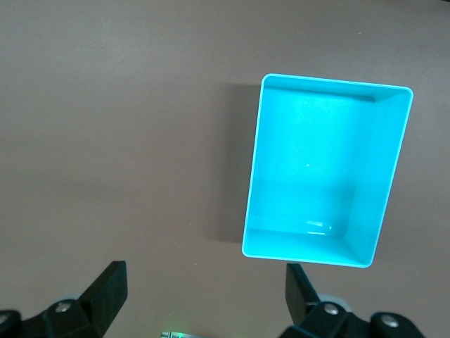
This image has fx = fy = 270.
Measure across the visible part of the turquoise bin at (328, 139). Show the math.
Actual size ≈ 25.4 cm
Edge pixels: (252, 163), (392, 179)
Apparent size = √((392 - 252)² + (179 - 163)²) = 141 px
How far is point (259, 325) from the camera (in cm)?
64.9
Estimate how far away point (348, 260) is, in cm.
50.9
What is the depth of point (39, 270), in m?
0.630
